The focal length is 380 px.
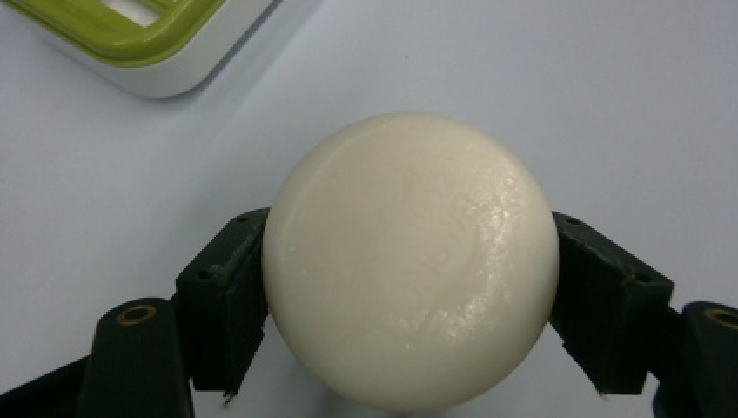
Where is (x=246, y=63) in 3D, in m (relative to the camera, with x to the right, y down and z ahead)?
(-0.054, -0.064, 0.165)

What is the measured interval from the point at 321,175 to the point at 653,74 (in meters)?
0.176

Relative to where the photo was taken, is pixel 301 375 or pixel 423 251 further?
pixel 301 375

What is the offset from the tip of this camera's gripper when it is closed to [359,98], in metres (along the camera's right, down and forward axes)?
(-0.014, -0.055, 0.049)

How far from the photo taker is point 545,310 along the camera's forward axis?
0.246 feet

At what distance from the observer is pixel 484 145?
0.080 metres

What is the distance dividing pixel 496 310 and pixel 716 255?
0.449 ft

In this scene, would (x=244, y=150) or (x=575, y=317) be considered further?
(x=244, y=150)

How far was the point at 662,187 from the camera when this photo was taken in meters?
0.155

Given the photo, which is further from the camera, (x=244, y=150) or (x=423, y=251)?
(x=244, y=150)

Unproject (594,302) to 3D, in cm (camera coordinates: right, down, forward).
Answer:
(4.4, 1.8, 7.4)

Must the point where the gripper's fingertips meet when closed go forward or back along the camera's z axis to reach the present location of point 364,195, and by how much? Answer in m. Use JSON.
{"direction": "back", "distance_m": 0.038}

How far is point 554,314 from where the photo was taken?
0.087 metres

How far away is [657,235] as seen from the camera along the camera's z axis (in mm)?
149

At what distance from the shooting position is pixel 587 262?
7.6 centimetres

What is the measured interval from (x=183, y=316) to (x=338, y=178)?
0.125ft

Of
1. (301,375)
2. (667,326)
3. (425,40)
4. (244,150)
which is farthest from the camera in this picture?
(425,40)

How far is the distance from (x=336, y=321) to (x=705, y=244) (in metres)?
0.160

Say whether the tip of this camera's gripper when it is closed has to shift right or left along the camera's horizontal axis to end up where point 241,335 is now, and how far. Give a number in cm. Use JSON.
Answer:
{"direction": "left", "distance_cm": 3.4}

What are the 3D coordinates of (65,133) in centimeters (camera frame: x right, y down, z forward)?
(-12.3, -3.1, 15.1)

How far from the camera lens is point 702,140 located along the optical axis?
6.36 inches

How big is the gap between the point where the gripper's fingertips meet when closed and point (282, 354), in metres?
0.062

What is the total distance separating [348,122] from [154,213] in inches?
3.32

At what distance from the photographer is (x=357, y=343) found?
2.71 inches

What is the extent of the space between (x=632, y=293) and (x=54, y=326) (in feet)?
0.563

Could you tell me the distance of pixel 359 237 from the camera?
0.241ft

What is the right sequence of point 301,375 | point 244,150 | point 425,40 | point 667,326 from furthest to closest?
point 425,40 > point 244,150 > point 301,375 > point 667,326
